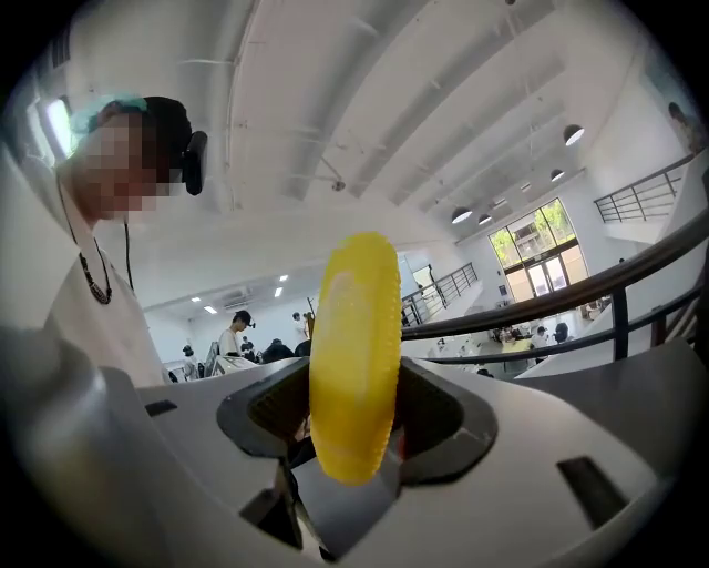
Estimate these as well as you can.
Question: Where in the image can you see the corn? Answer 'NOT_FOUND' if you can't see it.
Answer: (355, 333)

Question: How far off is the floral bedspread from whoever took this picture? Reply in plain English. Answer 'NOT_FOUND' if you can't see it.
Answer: NOT_FOUND

